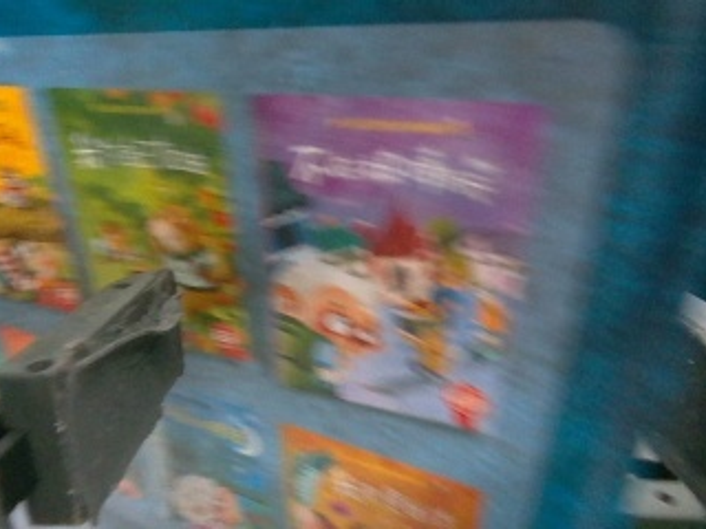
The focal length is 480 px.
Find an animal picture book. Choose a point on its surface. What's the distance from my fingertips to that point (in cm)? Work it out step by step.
Where the fingertips would meet: pixel (381, 297), depth: about 11.4 cm
Animal picture book: pixel (140, 137), depth: about 10.3 cm
Forward = object depth - fingertip depth = 10.3 - 11.4 = -1.1 cm
Right of the fingertips: about -5.3 cm
Down from the fingertips: about -3.5 cm
Straight-line distance = sqrt(forward^2 + right^2 + down^2) = sqrt((-1.1)^2 + (-5.3)^2 + (-3.5)^2) = 6.4 cm
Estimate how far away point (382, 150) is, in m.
0.086
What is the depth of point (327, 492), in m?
0.124
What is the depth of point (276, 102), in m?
0.089
